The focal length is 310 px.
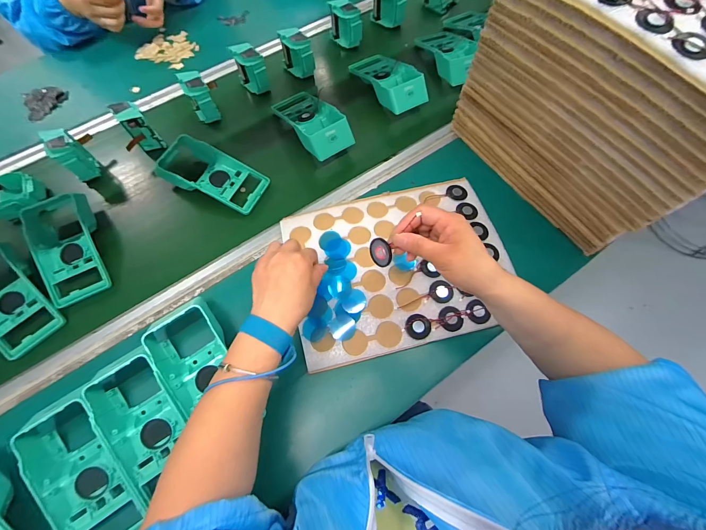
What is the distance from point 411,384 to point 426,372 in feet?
0.085

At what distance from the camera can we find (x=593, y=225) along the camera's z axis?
431 mm

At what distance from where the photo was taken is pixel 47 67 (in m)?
0.712

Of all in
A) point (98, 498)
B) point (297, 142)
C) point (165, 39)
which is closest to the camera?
point (98, 498)

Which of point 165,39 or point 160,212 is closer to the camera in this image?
point 160,212

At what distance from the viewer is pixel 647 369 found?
1.038 ft

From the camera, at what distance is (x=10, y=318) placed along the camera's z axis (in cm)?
46.0

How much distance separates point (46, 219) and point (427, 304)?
2.116 ft

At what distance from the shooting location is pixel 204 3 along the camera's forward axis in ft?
2.675

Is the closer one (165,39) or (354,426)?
(354,426)

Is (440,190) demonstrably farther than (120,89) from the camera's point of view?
No

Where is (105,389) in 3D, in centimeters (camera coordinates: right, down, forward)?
(-32.2, 16.2, 40.6)

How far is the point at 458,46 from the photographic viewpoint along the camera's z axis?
652mm

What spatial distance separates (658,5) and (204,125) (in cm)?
68.0

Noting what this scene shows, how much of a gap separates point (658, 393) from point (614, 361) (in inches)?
2.45

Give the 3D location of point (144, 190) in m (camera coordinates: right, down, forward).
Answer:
(-0.382, -0.136, 0.571)

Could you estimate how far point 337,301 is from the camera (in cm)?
44.0

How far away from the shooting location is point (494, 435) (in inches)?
11.74

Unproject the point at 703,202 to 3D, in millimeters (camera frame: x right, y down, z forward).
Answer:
(1563, -278, 1388)

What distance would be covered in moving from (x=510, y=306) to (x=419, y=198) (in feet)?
0.811

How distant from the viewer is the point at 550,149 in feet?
1.409

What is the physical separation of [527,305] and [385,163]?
13.62 inches

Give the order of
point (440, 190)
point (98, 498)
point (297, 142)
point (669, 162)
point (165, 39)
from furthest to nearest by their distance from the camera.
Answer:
1. point (165, 39)
2. point (297, 142)
3. point (440, 190)
4. point (98, 498)
5. point (669, 162)
